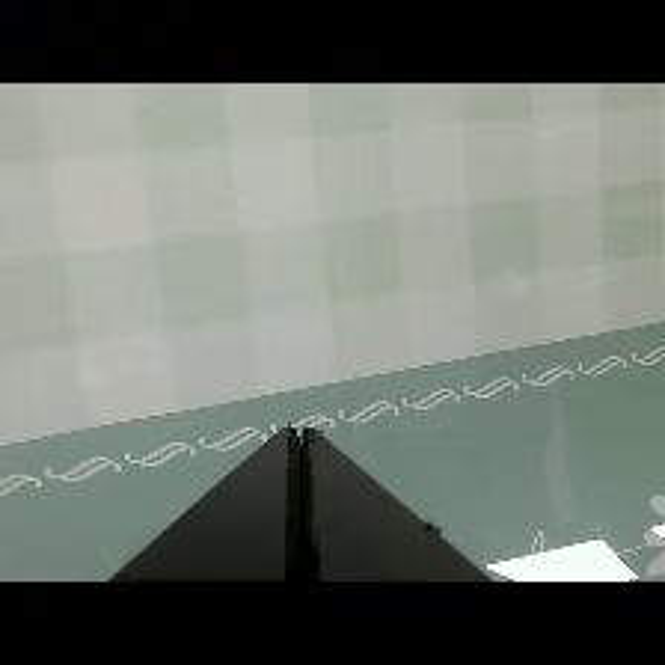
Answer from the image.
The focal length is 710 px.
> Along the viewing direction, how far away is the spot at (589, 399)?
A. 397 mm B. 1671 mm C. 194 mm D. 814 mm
A. 397 mm
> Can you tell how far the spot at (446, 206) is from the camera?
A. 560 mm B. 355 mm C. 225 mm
B. 355 mm
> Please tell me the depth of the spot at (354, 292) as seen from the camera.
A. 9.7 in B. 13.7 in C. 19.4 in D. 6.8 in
B. 13.7 in
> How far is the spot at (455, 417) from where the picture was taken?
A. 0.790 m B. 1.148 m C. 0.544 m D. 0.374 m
D. 0.374 m
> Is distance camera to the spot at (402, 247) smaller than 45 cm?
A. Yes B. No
A. Yes
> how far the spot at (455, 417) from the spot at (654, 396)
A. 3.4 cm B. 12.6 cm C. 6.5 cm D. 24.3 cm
B. 12.6 cm
